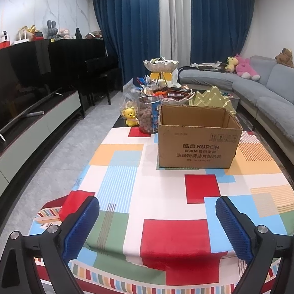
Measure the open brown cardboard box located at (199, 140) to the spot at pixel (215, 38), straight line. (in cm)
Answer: 286.8 cm.
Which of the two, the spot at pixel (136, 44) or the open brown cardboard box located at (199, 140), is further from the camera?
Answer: The spot at pixel (136, 44).
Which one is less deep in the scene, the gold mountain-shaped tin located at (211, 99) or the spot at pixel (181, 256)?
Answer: The spot at pixel (181, 256).
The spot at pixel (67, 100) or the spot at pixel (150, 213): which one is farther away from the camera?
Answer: The spot at pixel (67, 100).
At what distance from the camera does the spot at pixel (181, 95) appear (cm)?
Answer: 71.4 cm.
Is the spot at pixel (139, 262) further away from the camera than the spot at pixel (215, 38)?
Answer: No.
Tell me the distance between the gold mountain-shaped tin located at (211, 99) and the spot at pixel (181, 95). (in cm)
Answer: 17.2 cm.
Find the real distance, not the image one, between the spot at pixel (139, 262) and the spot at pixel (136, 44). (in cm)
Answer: 296.8 cm.
